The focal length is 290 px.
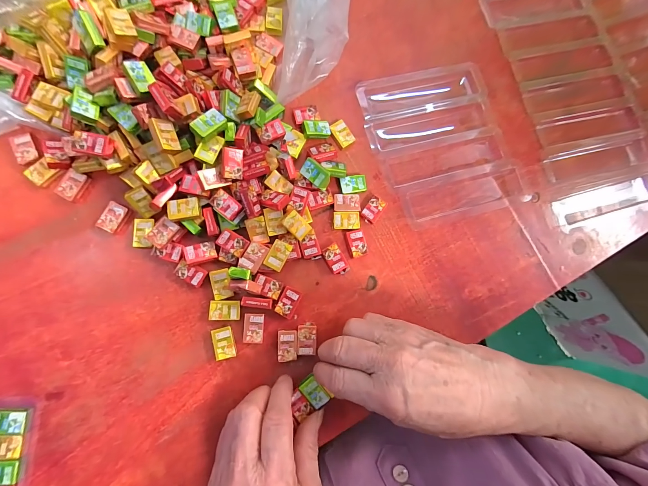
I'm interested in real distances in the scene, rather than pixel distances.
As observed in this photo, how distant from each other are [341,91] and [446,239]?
18.6 cm

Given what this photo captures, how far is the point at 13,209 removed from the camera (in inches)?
9.84

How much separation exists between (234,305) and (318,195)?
12.5cm

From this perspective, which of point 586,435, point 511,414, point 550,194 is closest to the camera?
point 511,414

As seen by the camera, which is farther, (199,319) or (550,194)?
(550,194)

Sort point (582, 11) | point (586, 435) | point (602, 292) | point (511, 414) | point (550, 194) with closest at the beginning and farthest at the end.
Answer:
1. point (511, 414)
2. point (586, 435)
3. point (550, 194)
4. point (582, 11)
5. point (602, 292)

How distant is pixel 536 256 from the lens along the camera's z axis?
29.9cm

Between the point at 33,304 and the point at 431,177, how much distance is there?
377mm

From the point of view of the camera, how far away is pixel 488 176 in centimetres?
30.3

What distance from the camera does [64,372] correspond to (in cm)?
23.6

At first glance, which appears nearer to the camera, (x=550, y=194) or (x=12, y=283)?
(x=12, y=283)

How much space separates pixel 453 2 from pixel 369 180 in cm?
23.1

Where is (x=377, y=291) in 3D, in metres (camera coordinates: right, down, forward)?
(0.051, 0.046, 0.276)

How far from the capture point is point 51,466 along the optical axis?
226mm

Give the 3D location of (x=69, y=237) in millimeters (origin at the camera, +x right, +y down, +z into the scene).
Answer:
(-220, -5, 250)

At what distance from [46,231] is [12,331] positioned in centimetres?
8.5

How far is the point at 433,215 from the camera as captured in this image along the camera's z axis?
294 millimetres

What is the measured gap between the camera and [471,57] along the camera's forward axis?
0.317 metres

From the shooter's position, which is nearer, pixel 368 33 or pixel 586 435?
pixel 586 435

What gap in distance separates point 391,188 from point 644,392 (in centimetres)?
159.6

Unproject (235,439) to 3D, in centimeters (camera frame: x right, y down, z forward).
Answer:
(-6.0, 13.4, 19.8)

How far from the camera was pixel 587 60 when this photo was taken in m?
0.334

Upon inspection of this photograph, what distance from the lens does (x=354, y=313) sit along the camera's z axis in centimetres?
27.2
